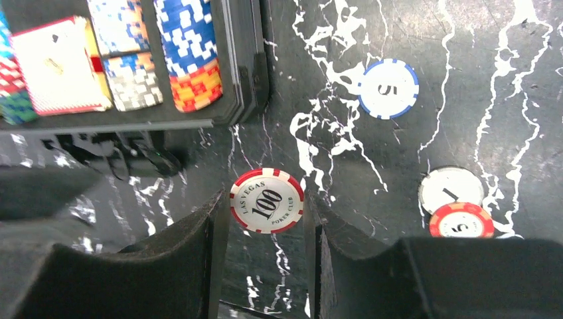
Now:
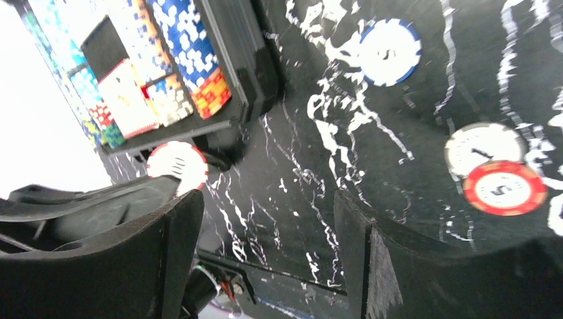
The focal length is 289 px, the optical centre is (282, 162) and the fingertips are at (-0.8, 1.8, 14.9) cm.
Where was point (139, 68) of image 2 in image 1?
[104, 31]
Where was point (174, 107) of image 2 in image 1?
[140, 90]
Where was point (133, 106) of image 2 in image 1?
[68, 77]
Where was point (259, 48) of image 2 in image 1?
[259, 51]
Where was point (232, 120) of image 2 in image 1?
[215, 120]
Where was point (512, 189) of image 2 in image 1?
[469, 227]
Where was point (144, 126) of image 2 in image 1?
[79, 105]
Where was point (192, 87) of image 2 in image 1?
[179, 72]
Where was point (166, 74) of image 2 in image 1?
[140, 49]
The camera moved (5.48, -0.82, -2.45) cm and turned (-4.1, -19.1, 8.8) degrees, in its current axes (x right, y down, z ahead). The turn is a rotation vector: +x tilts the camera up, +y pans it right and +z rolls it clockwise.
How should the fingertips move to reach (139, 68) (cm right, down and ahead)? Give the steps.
Same point in image 1: (104, 31)
Lens distortion: small
Corrected for the turn = (104, 31) rotated by (4.1, 19.1, -8.8) degrees = (198, 45)
Disparity in x = 198 − 139 = 59 px
Pixels from centre = 198 − 282 = -84 px
Depth = (focal length × move right − pixels from centre × move ahead) / disparity = (289 × 5.48 − (-84) × (-2.45)) / 59 = (1583.72 − 205.8) / 59 = 1377.92 / 59 = 23.4 cm
Right of the camera = (x − centre x) × depth / focal length = (139 − 282) × 23.4 / 289 = -11.6 cm
Down from the camera = (y − centre y) × depth / focal length = (68 − 162) × 23.4 / 289 = -7.6 cm
From the fingertips = (right, down, depth) − fingertips = (-11.6, -7.6, 23.4) − (-0.8, 1.8, 14.9) = (-10.8, -9.4, 8.5) cm
Between the fingers? no
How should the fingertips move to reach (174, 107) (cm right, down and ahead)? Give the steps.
Same point in image 1: (140, 90)
Lens distortion: small
Corrected for the turn = (140, 90) rotated by (4.1, 19.1, -8.8) degrees = (235, 90)
Disparity in x = 235 − 174 = 61 px
Pixels from centre = 235 − 282 = -47 px
Depth = (focal length × move right − pixels from centre × move ahead) / disparity = (289 × 5.48 − (-47) × (-2.45)) / 61 = (1583.72 − 115.15) / 61 = 1468.57 / 61 = 24.1 cm
Right of the camera = (x − centre x) × depth / focal length = (174 − 282) × 24.1 / 289 = -9.0 cm
Down from the camera = (y − centre y) × depth / focal length = (107 − 162) × 24.1 / 289 = -4.6 cm
From the fingertips = (right, down, depth) − fingertips = (-9.0, -4.6, 24.1) − (-0.8, 1.8, 14.9) = (-8.2, -6.4, 9.2) cm
Between the fingers? no
